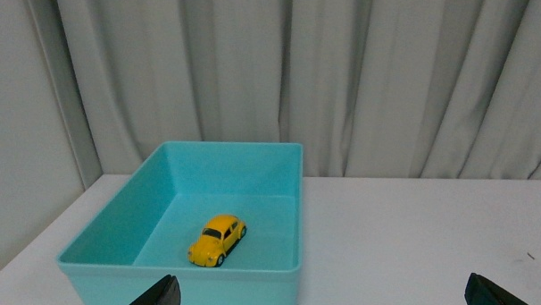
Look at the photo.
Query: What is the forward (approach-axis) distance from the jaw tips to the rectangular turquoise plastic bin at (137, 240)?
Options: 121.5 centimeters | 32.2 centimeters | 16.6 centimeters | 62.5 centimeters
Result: 32.2 centimeters
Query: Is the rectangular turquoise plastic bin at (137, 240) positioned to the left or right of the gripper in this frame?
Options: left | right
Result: left
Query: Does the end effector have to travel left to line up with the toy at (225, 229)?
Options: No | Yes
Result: Yes
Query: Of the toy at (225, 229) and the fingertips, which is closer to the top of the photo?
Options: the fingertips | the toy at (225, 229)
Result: the toy at (225, 229)
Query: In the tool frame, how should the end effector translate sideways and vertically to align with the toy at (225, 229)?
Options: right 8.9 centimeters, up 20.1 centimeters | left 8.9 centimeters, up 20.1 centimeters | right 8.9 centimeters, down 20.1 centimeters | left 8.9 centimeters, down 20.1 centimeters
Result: left 8.9 centimeters, down 20.1 centimeters
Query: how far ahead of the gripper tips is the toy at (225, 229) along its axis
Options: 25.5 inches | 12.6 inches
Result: 12.6 inches
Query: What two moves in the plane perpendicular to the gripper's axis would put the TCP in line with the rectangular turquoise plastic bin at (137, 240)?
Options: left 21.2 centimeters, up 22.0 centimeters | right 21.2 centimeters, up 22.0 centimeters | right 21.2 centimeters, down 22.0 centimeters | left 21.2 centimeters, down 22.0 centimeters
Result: left 21.2 centimeters, down 22.0 centimeters
